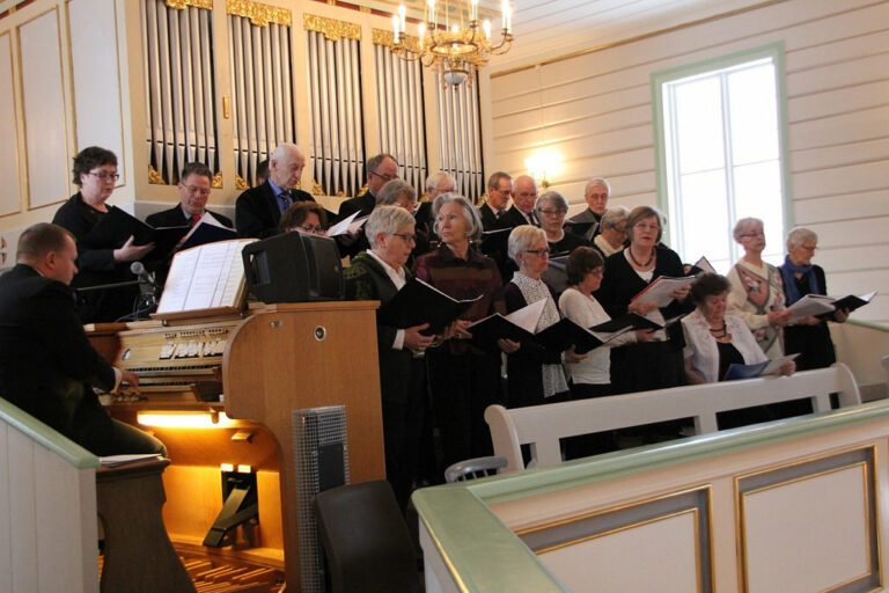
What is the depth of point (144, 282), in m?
4.08
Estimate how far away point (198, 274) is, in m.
3.54
